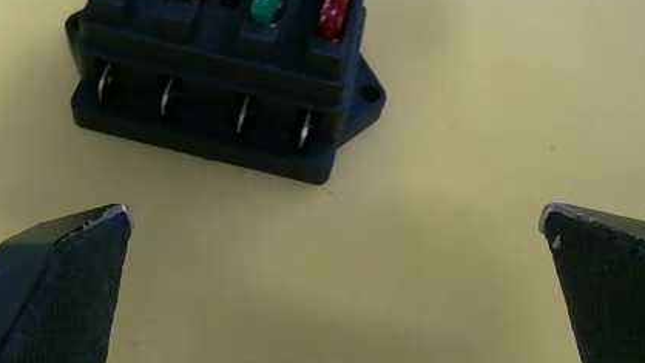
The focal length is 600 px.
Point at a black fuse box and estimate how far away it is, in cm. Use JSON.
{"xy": [182, 71], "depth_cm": 13.4}
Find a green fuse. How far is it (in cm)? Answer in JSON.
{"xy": [266, 5], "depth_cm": 12.7}
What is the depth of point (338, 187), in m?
0.149
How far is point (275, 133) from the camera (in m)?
0.141
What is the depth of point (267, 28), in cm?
12.7
